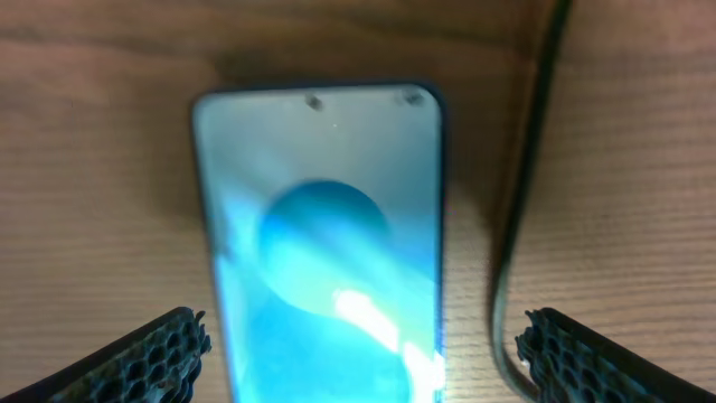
Query: Pixel column 440, row 102 is how far from the camera? (Unit: m) Digits only.
Result: 0.110
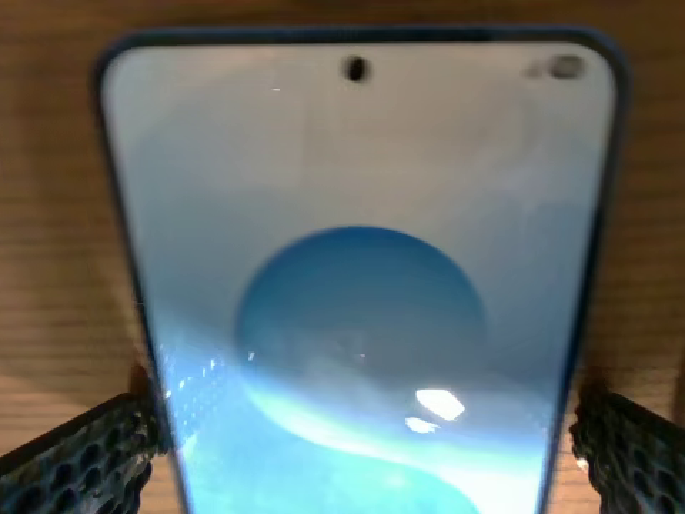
Query: Pixel column 217, row 79 is how far from the camera? (Unit: m) Digits only.
Result: 0.072
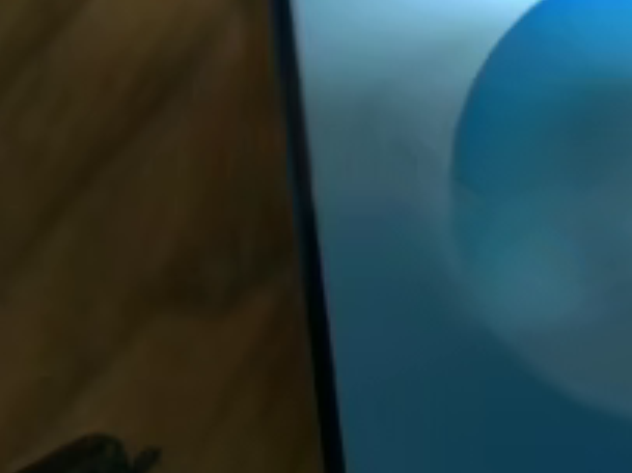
Query: Pixel column 474, row 194 is how far from the camera? (Unit: m) Digits only.
Result: 0.096
